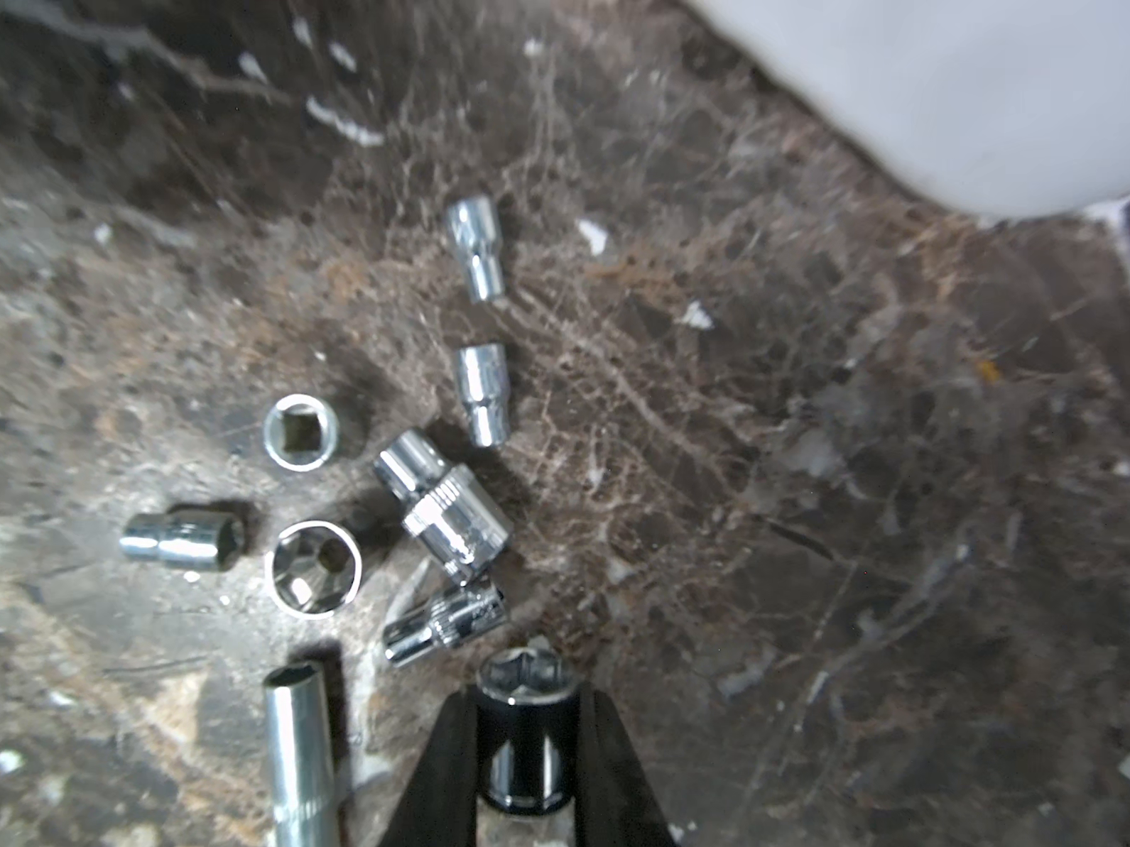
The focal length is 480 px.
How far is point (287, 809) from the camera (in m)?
0.093
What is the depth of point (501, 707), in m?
0.083
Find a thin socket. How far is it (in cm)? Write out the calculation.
Location: (482, 365)
Edges: (478, 345), (491, 446)
Apparent span = √((491 − 478)² + (446 − 345)²) = 102 px
Real span ≈ 1.9 cm
Distance = focal length × real span / apparent span = 480 × 1.9 / 102 = 8.9 cm
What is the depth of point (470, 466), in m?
0.105
